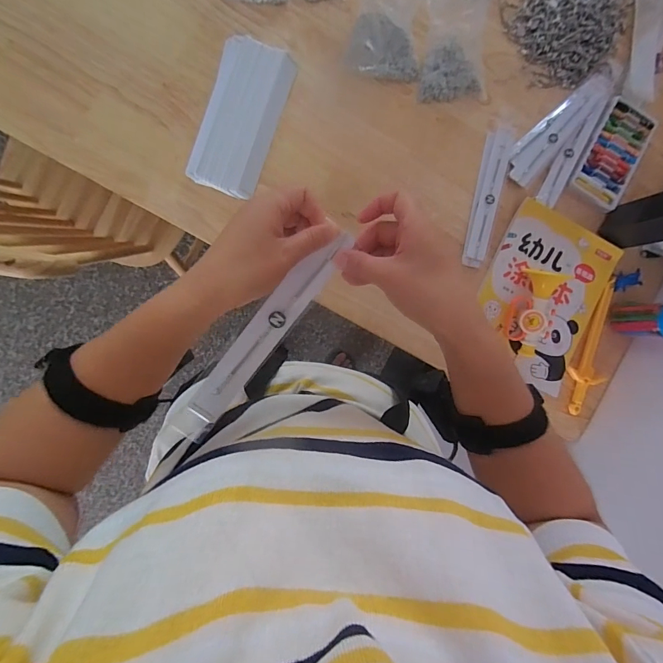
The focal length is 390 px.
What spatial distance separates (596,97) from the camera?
0.598 metres

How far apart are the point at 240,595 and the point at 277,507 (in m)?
0.045

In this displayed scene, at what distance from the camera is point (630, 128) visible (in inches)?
23.77

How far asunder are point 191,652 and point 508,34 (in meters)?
0.795

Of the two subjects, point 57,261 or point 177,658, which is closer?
point 177,658

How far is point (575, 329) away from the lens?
0.609 meters

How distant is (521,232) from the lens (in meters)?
0.598

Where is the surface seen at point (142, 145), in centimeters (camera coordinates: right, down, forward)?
(-26.0, -25.7, 54.0)

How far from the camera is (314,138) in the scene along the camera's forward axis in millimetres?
569

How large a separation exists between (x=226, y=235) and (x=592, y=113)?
0.637m

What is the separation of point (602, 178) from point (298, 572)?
0.698 m

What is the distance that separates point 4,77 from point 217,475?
620 mm

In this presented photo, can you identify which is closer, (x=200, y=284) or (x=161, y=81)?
(x=200, y=284)

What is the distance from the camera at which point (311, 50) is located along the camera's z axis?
56.4 centimetres

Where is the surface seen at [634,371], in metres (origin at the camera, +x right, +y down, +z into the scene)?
(0.482, 0.063, 0.619)

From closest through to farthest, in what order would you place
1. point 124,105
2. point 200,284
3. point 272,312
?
point 200,284
point 272,312
point 124,105

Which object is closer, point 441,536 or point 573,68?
point 441,536

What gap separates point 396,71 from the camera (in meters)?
0.565

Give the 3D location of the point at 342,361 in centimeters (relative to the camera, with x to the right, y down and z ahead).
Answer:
(3.8, 9.3, 126.2)

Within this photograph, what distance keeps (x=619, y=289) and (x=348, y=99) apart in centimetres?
51.8

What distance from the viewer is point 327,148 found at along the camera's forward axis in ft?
1.887

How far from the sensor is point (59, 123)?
52.5cm

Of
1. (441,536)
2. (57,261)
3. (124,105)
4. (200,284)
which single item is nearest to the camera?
(441,536)
